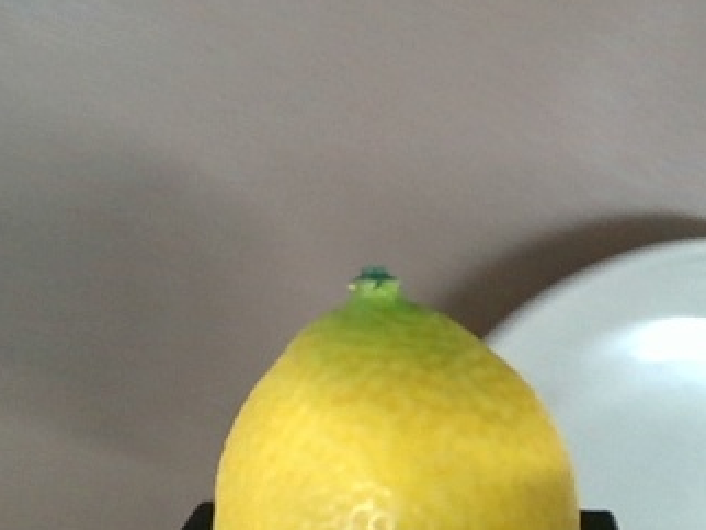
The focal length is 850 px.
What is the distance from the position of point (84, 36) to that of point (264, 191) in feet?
0.21

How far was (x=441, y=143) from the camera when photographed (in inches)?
10.05

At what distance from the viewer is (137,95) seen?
0.812ft

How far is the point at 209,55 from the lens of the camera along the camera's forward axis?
24.7 centimetres

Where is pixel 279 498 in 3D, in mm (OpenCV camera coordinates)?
(-10, 34, 126)

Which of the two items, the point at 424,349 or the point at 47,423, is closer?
the point at 424,349

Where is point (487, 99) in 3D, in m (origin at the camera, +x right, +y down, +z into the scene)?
(0.041, -0.050, 0.253)

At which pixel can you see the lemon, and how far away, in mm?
(397, 528), 116 mm

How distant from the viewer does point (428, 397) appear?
0.13 m

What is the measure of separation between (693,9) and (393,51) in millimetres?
95

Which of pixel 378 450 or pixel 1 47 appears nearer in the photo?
pixel 378 450

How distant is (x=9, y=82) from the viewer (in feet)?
0.80

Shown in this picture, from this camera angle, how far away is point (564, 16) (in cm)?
25.0

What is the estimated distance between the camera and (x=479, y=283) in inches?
10.41

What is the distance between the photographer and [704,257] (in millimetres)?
248

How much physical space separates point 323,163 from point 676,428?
143 mm

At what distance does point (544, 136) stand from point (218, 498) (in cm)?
16.1

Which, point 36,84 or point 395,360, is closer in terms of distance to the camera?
point 395,360
